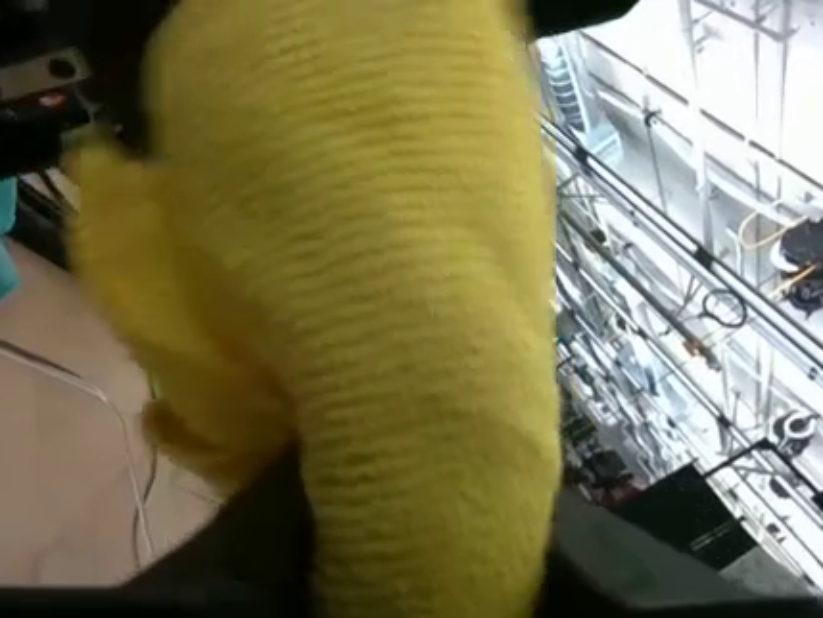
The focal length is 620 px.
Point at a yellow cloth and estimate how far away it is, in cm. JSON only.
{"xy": [315, 258], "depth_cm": 6.9}
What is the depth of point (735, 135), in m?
3.760
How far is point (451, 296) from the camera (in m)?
0.067
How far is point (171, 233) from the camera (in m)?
0.080
